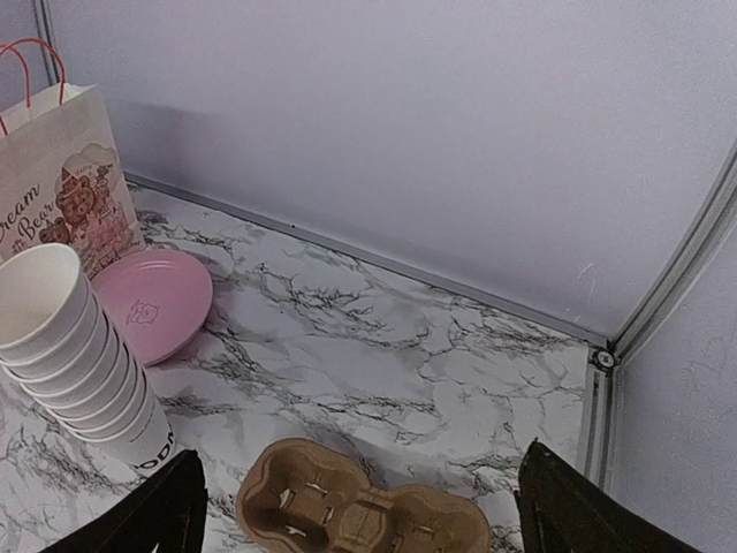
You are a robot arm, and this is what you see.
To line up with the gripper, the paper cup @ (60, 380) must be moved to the right in this image.
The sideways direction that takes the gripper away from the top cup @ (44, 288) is right.
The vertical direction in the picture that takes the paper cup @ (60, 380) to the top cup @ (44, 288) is up.
